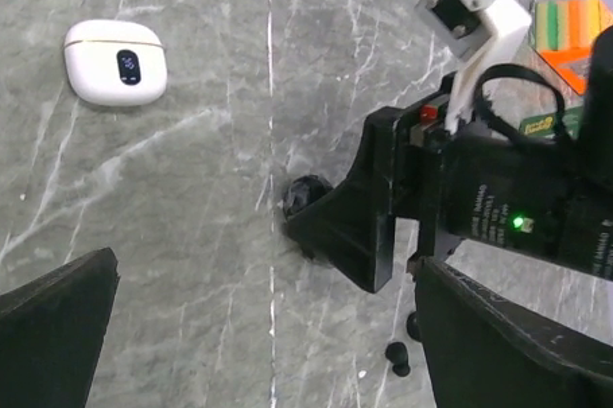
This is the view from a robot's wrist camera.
width across the white charging case: 0.051 m
the white charging case distance from viewpoint: 0.271 m
